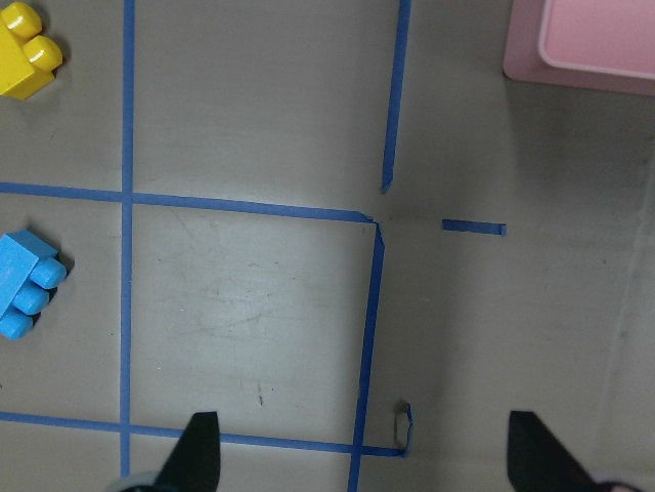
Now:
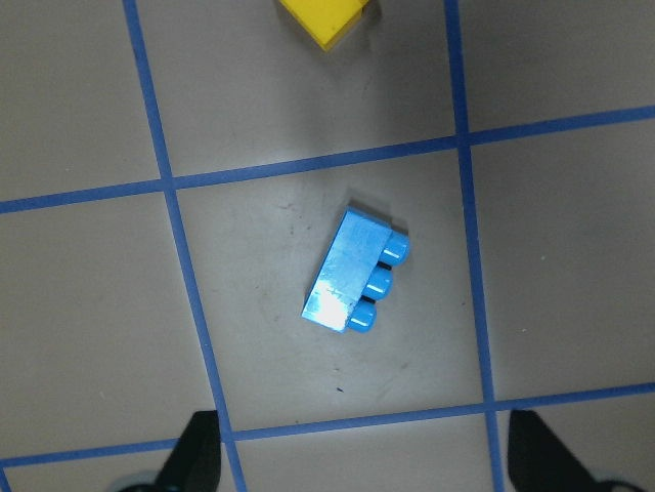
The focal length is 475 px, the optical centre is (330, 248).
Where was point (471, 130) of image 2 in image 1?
[134, 191]
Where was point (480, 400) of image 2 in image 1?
[117, 420]
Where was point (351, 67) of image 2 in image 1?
[43, 116]
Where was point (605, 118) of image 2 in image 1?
[242, 208]
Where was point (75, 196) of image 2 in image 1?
out of view
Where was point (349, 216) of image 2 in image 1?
[4, 238]
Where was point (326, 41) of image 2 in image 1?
[5, 91]
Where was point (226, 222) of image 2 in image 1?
out of view
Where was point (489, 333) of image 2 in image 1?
[132, 364]
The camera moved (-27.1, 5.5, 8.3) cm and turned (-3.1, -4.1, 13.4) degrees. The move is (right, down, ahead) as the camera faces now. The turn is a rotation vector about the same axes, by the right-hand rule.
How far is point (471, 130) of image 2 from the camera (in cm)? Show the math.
Same point in image 1: (134, 191)
Lens distortion: small
Corrected for the turn = (134, 191) rotated by (3.1, 4.1, -13.4) degrees = (161, 209)
Shift in x = 161 - 471 = -310 px
Pixels from centre = 161 - 330 = -169 px
Depth = (focal length * move right - pixels from centre * move ahead) / shift = (475 * (-27.1) - (-169) * 8.3) / (-310) = (-12872.5 - (-1402.7)) / (-310) = -11469.8 / (-310) = 37.0 cm
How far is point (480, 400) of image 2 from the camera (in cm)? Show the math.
Same point in image 1: (117, 420)
Lens distortion: small
Corrected for the turn = (117, 420) rotated by (3.1, 4.1, -13.4) degrees = (200, 426)
Shift in x = 200 - 480 = -280 px
Pixels from centre = 200 - 330 = -130 px
Depth = (focal length * move right - pixels from centre * move ahead) / shift = (475 * (-27.1) - (-130) * 8.3) / (-280) = (-12872.5 - (-1079)) / (-280) = -11793.5 / (-280) = 42.1 cm
